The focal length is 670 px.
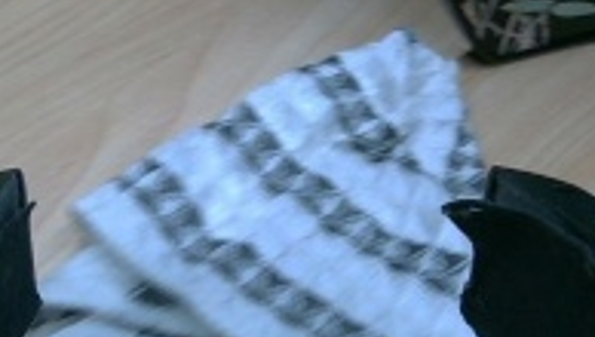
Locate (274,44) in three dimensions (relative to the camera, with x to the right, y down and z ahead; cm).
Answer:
(-0.9, -4.4, 24.4)

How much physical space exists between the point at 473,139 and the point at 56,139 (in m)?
0.130

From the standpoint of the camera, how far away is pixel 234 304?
15.2cm

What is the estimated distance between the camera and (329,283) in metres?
0.164

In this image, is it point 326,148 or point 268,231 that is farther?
point 326,148

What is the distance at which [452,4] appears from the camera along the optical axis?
228 mm

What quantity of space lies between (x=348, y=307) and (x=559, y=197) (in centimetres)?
7.0

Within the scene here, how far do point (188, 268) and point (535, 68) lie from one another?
0.153 meters

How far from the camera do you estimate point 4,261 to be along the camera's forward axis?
0.089m

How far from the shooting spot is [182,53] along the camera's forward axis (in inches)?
9.35

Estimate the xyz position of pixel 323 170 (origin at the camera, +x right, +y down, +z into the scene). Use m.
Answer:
(0.007, 0.001, 0.190)

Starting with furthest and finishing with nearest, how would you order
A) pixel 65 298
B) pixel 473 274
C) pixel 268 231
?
1. pixel 268 231
2. pixel 65 298
3. pixel 473 274

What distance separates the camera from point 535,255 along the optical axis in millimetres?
95

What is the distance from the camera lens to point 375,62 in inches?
8.16

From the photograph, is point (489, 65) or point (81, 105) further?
point (489, 65)

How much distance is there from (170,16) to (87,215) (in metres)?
0.107

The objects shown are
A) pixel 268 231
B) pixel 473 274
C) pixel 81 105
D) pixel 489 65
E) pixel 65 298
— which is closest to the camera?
pixel 473 274

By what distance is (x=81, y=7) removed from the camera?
0.247m

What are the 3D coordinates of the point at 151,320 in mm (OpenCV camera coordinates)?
(-35, 36, 153)

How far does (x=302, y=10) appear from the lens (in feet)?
0.841

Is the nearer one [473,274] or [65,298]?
[473,274]

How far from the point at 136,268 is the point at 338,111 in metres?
0.076
